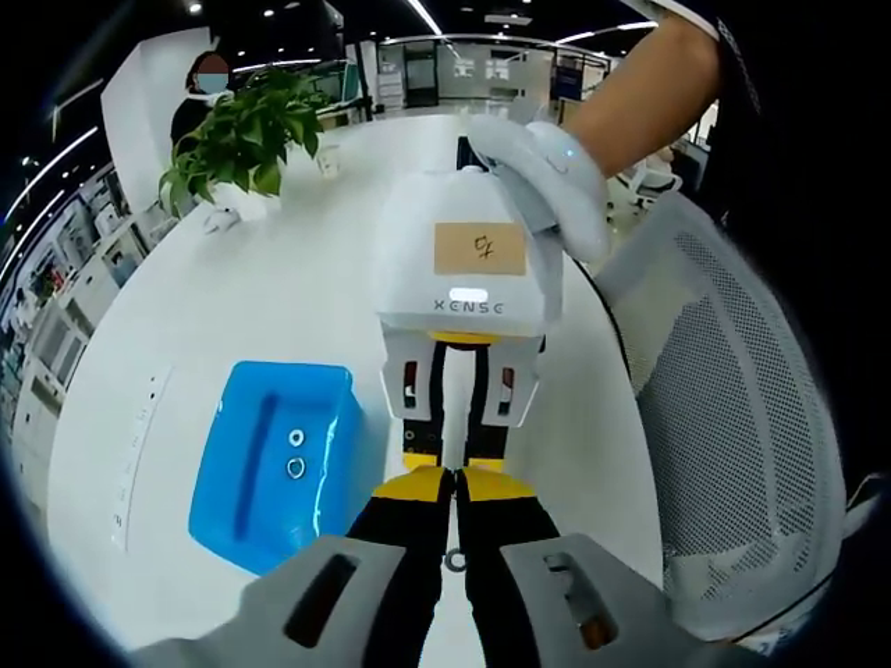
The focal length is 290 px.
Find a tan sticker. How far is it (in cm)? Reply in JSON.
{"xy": [468, 247], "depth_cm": 8.2}
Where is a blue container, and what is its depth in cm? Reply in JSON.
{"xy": [276, 462], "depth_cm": 20.6}
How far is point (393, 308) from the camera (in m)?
0.087
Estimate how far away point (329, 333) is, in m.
0.303
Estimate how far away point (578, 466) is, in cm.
20.6
